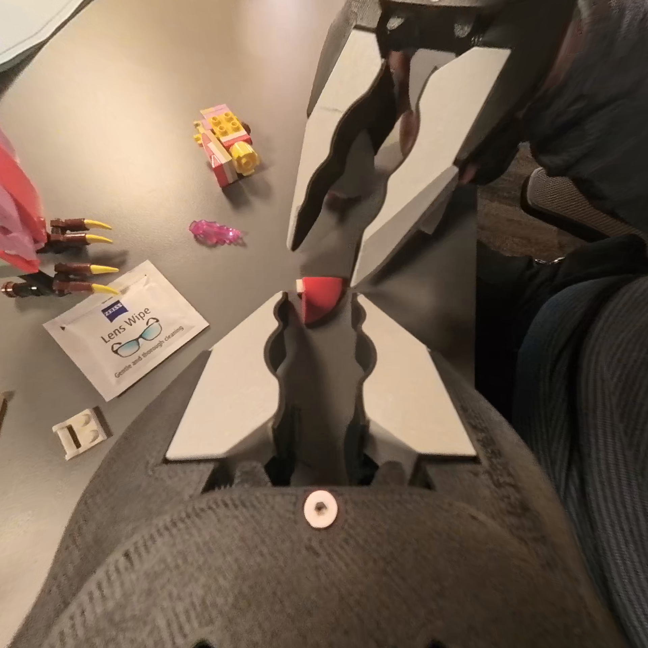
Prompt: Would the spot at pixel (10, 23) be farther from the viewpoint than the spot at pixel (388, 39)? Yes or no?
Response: yes

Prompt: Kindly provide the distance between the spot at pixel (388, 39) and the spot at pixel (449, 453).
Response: 168 mm

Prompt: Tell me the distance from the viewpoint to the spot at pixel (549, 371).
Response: 196 mm

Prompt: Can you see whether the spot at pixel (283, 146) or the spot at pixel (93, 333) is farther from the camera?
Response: the spot at pixel (283, 146)

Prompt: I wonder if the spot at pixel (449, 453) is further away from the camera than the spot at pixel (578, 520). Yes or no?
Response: no

